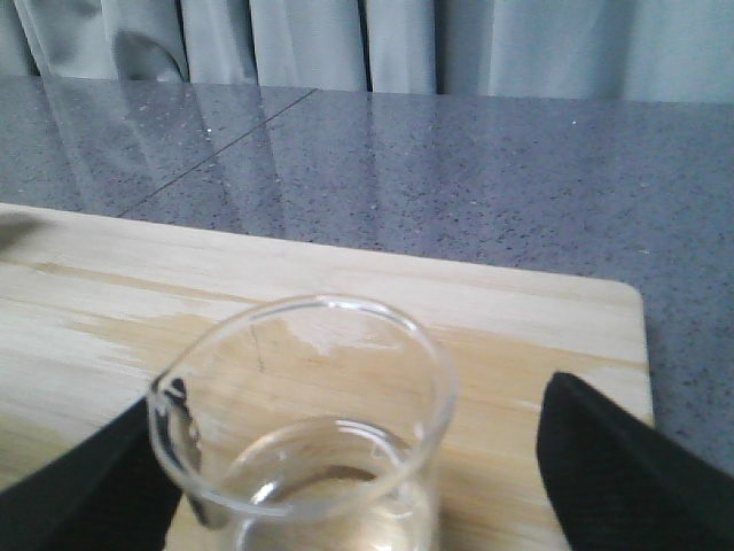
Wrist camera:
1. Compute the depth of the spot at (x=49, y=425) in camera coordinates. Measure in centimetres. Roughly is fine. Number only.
17
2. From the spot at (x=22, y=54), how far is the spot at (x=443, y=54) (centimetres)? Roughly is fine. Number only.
52
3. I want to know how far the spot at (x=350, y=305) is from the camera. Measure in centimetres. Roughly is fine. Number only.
13
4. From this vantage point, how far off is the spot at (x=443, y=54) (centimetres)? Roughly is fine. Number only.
52
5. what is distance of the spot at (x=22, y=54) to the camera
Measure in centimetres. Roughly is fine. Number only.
68
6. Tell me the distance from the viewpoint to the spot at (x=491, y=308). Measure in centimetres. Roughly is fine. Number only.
21
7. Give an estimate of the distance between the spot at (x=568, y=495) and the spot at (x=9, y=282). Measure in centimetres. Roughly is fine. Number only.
24
